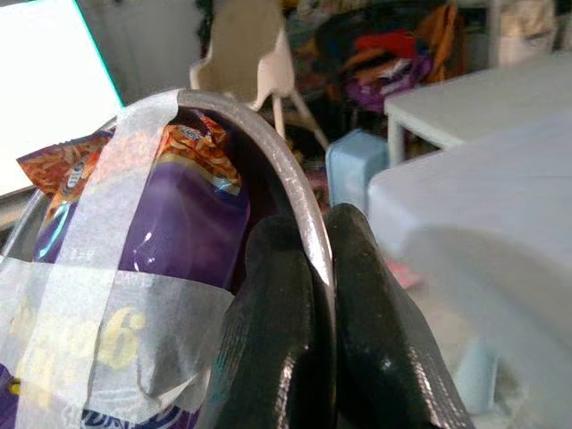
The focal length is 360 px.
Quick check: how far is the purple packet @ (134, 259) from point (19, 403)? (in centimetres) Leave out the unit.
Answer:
5.2
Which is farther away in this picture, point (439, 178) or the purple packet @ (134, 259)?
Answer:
point (439, 178)
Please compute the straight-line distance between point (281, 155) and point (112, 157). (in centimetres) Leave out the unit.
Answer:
5.8
